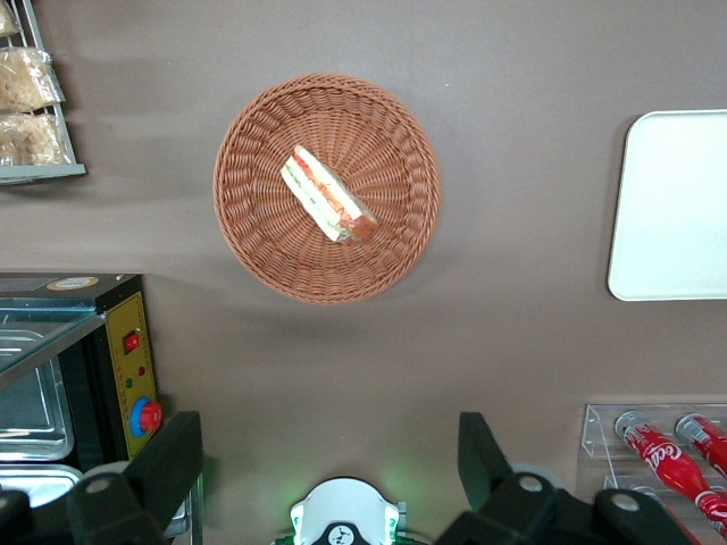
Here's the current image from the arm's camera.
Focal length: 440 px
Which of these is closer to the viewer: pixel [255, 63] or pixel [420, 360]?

pixel [255, 63]

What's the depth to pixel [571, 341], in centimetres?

67.8

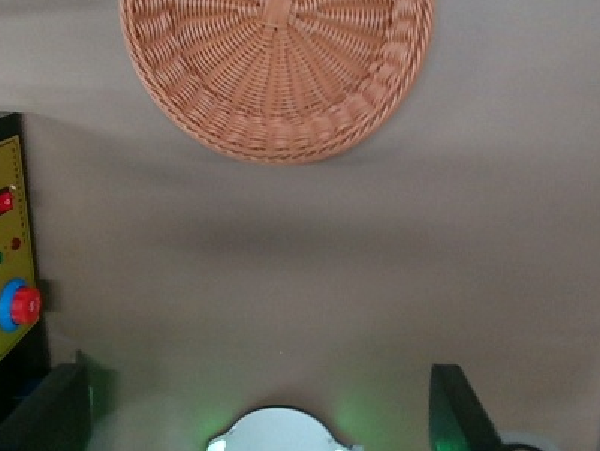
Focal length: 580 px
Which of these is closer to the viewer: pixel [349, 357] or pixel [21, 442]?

pixel [21, 442]

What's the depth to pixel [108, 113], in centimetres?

63.0

